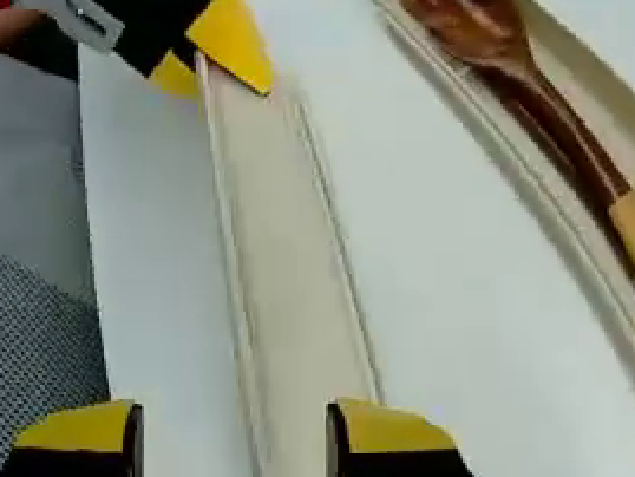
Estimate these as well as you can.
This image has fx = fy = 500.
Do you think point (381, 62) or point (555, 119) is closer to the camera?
point (555, 119)
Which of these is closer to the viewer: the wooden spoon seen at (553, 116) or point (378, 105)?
the wooden spoon seen at (553, 116)
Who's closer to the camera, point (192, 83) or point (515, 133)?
point (515, 133)
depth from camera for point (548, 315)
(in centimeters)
roughly 16.0 cm
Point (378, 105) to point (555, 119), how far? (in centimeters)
roughly 8.3 cm
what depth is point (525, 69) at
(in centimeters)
roughly 17.6 cm
